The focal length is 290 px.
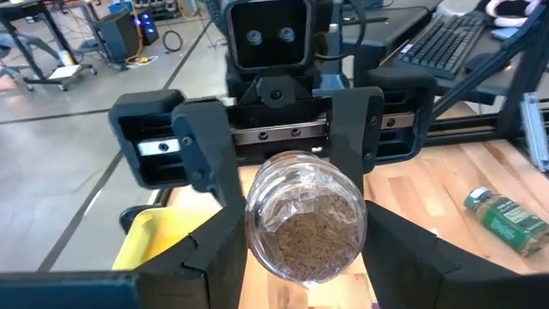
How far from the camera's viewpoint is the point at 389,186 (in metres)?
0.556

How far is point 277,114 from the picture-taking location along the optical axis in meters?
0.175

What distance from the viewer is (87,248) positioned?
5.384 feet

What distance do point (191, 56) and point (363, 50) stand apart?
3493 millimetres

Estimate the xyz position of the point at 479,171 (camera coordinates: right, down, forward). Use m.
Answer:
(0.393, 0.032, 0.555)

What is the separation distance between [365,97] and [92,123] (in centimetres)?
322.2

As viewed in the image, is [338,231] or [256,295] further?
[256,295]

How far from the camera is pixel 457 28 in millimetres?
884

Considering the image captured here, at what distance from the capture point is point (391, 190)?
549mm

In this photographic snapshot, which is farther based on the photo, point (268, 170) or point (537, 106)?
point (537, 106)

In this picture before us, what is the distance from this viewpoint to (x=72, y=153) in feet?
8.018

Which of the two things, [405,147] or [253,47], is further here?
[405,147]

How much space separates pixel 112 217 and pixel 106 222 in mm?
39

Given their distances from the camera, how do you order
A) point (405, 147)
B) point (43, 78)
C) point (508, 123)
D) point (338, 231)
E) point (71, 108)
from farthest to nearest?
point (43, 78) → point (71, 108) → point (508, 123) → point (405, 147) → point (338, 231)

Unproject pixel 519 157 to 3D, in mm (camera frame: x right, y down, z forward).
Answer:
(482, 6, 567)

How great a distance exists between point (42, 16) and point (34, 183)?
211.6cm

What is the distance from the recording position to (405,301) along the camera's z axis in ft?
0.235

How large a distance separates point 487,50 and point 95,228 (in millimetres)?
2041

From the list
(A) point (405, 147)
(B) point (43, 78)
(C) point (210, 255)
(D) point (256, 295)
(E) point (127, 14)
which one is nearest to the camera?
(C) point (210, 255)

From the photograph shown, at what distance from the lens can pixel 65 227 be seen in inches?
70.57

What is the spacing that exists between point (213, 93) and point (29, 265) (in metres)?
1.985

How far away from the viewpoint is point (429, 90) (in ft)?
0.547

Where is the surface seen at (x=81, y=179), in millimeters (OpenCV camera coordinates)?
(-1421, 184, 2153)
